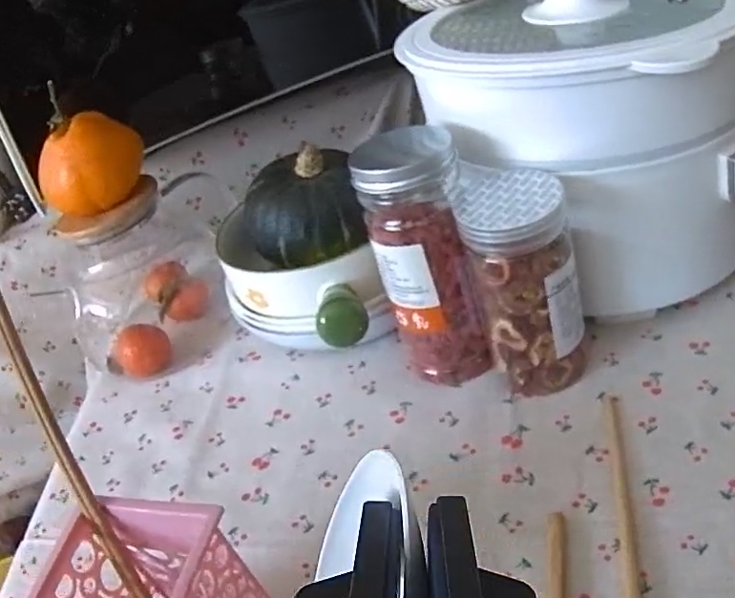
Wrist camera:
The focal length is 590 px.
### Please tell me the depth of pixel (291, 11) as seen from the camera. A rough figure will do.
about 600 mm

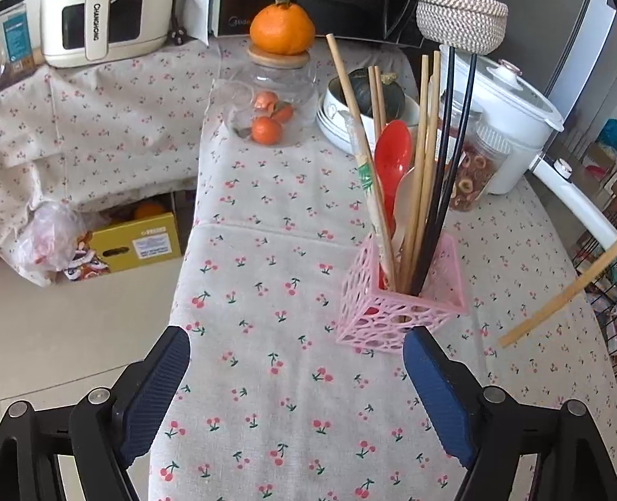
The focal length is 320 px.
### Please tell me the depth of pixel (413, 438) as seen from the camera. A rough figure will do.
about 230 mm

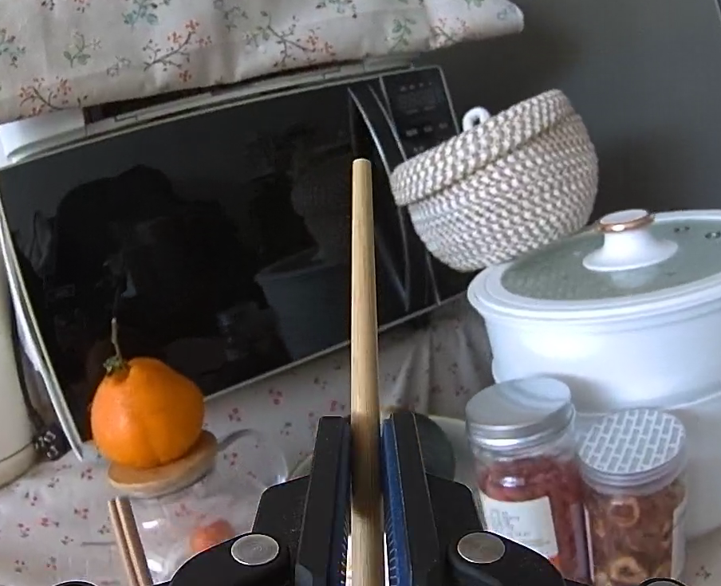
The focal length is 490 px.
### Please tell me the depth of pixel (409, 571) as seen from the camera. A rough figure will do.
about 76 mm

